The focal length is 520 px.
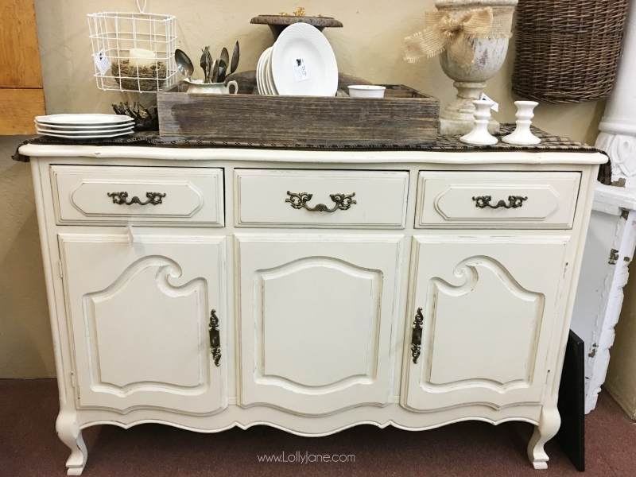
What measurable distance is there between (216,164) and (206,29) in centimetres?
61

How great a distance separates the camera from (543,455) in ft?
5.06

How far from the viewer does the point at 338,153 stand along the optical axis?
3.98 feet

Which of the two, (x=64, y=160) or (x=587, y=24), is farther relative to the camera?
(x=587, y=24)

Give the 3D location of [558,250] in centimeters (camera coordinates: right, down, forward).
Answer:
(61, 3, 132)

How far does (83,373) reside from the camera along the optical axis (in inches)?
53.8

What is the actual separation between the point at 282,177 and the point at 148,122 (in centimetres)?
43

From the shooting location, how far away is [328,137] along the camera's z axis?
1253 mm

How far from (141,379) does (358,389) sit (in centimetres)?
58

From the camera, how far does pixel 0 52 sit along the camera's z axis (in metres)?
1.49

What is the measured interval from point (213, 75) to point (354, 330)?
2.53 feet

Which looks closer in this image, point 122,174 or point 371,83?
point 122,174

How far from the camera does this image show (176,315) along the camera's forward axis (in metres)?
1.33

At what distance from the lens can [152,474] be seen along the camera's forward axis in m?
1.49

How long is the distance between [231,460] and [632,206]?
141cm

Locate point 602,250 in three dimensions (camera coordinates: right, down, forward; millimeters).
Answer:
(906, 39, 1656)

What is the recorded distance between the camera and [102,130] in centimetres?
122

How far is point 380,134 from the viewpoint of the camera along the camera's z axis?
1259 mm

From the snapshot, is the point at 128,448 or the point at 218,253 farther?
the point at 128,448

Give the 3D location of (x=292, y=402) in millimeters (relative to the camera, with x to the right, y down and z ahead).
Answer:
(-70, 444, 1405)

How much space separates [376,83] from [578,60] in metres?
0.60
